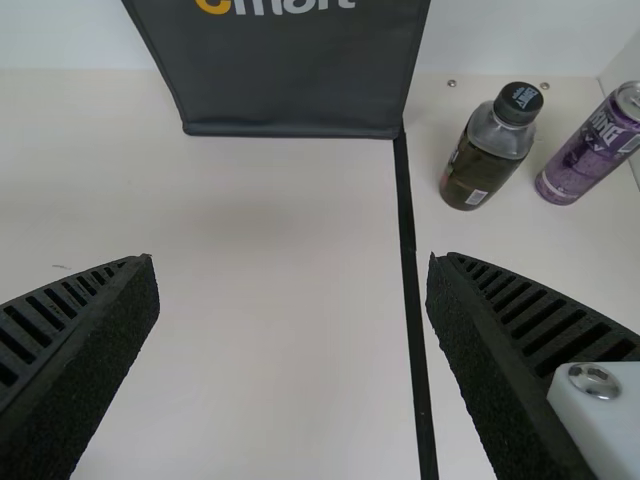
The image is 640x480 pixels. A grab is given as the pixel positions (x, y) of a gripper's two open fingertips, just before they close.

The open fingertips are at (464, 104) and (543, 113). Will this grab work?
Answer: Yes

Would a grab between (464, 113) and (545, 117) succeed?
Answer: Yes

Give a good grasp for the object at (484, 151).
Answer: [[470, 107], [539, 142]]

